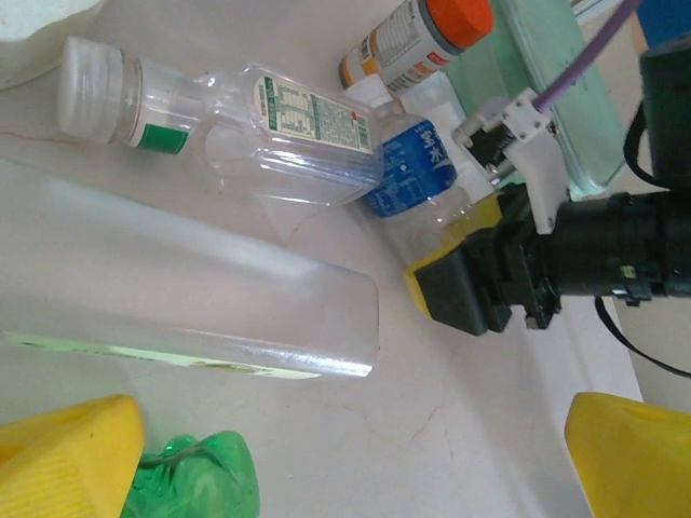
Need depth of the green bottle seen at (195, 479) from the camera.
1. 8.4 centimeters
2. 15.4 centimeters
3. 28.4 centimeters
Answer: 2.
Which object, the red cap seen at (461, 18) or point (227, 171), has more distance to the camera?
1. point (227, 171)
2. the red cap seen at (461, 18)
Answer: 2.
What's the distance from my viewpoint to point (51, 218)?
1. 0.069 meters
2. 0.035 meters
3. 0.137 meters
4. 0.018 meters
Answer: 3.
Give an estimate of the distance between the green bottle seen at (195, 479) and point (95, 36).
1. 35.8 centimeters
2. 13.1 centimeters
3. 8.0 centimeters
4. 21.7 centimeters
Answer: 4.
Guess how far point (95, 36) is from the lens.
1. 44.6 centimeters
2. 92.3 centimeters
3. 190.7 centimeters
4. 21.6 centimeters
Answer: 4.
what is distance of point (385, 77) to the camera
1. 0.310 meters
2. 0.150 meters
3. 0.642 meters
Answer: 1.
